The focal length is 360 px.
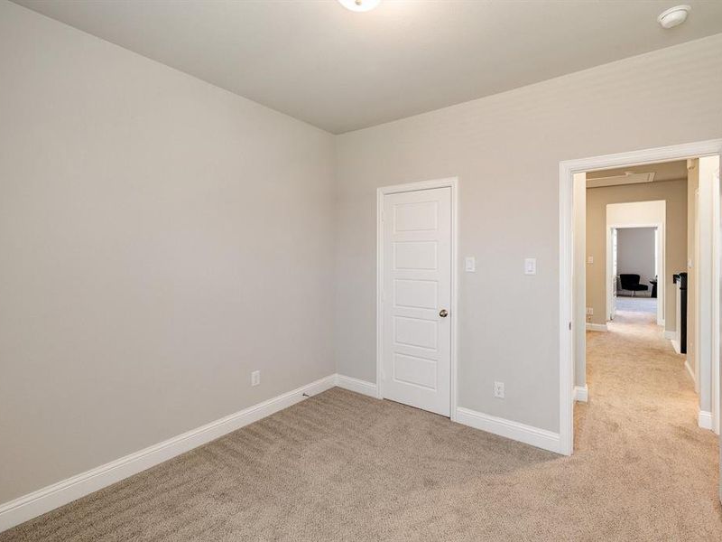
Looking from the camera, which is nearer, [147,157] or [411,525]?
[411,525]

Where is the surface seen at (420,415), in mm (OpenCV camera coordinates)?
(541, 1302, 3278)

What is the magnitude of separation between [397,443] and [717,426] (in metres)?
2.52

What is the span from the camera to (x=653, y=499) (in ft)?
6.69

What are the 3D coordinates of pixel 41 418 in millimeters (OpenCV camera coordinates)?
(-1784, 827, 2139)

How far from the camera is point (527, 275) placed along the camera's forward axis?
275 centimetres

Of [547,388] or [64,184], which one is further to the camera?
[547,388]

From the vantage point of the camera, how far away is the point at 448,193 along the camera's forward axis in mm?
3179

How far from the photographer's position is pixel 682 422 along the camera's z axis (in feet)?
9.74

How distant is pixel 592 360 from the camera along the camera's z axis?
4839 mm

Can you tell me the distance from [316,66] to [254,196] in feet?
3.88

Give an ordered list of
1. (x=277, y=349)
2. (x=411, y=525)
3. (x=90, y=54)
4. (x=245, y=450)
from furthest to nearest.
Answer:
1. (x=277, y=349)
2. (x=245, y=450)
3. (x=90, y=54)
4. (x=411, y=525)

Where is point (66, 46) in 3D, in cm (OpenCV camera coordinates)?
(-169, -129, 219)

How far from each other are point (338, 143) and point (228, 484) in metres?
3.23

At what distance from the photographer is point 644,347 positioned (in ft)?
17.7

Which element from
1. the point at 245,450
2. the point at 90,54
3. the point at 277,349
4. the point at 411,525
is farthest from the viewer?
the point at 277,349

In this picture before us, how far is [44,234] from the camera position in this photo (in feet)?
6.99

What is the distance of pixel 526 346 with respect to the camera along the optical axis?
277 centimetres

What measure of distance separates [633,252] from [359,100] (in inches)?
522

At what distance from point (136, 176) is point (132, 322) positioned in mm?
960

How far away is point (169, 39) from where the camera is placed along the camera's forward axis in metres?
2.29

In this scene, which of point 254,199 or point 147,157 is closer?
point 147,157

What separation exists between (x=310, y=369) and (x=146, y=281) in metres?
1.79
